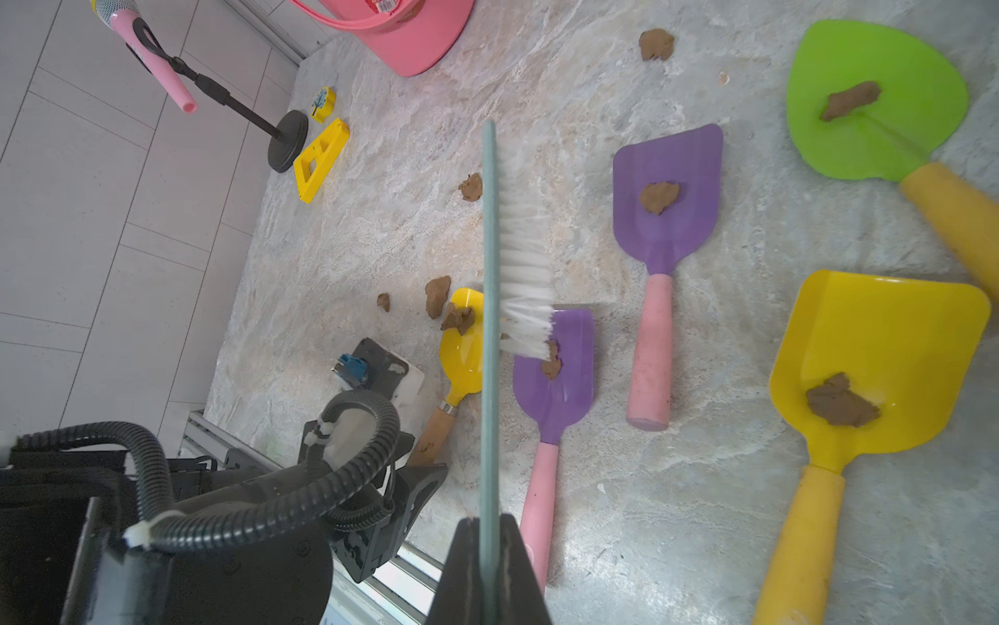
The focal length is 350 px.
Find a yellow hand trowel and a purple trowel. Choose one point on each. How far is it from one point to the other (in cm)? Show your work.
Yellow hand trowel: at (889, 330), depth ≈ 18.5 cm
Purple trowel: at (681, 159), depth ≈ 25.5 cm
Offset across the image ≈ 13.6 cm
Depth offset = 25.5 - 18.5 = 7.0 cm
Total distance = √(offset across the image² + depth offset²) = √(13.6² + 7.0²) = 15.3 cm
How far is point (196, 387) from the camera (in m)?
0.681
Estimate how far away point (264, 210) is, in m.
0.688
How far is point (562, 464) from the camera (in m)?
0.275
